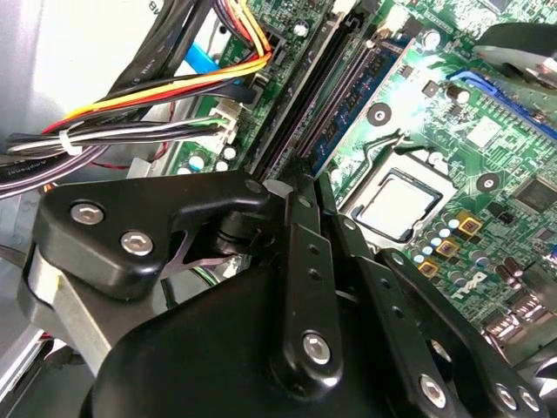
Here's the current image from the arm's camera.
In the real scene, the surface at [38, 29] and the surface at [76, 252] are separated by 16.4 cm, point to point.
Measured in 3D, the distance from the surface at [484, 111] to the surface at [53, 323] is 19.6 cm.
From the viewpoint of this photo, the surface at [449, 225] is 19.6 cm away.
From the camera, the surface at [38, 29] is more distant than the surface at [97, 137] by 4.8 cm.
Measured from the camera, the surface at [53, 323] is 8.1 cm away.
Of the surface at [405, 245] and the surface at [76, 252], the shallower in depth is the surface at [76, 252].
